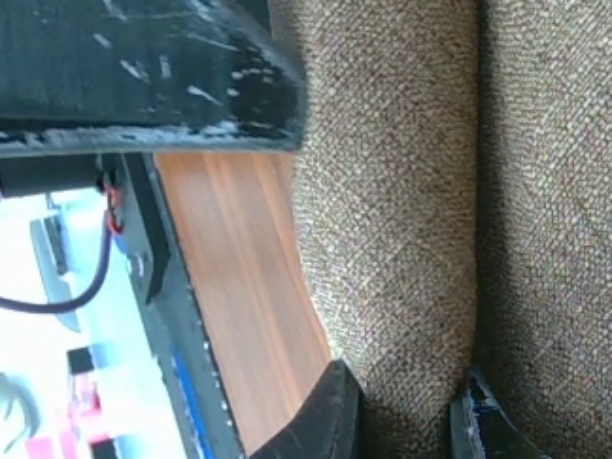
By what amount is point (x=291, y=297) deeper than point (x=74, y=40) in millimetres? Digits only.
132
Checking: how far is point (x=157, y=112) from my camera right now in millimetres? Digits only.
117
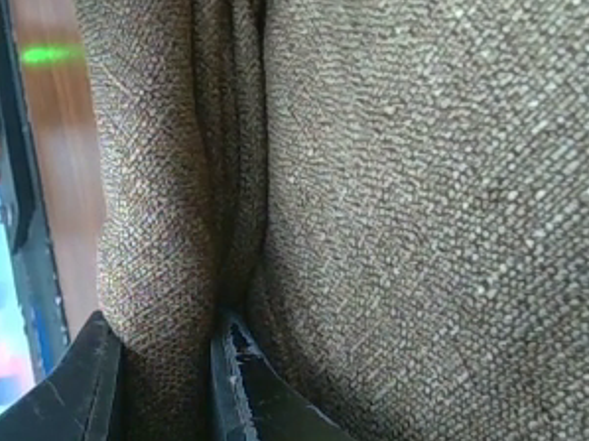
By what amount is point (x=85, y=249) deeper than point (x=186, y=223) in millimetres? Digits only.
172
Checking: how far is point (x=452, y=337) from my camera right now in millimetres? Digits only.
97
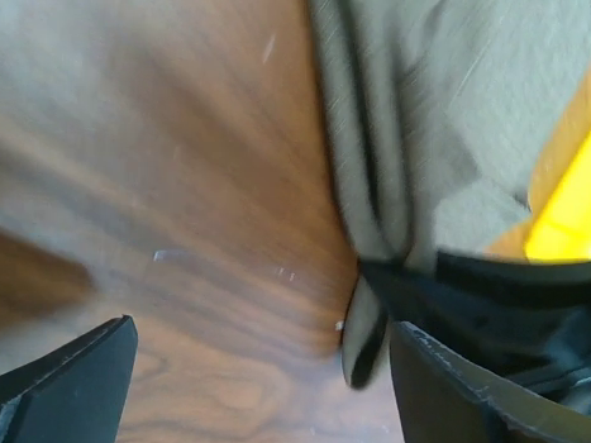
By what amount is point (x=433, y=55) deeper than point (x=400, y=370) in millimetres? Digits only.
93
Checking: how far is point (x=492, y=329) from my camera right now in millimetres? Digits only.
194
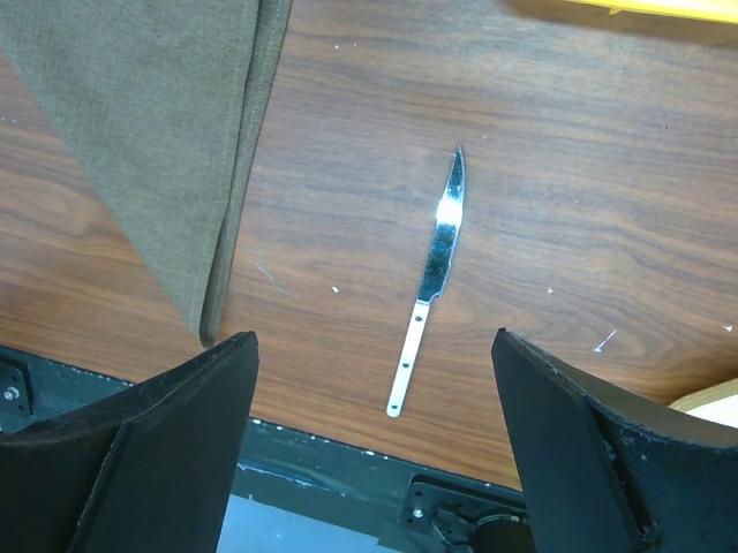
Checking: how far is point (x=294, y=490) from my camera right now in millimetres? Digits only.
472
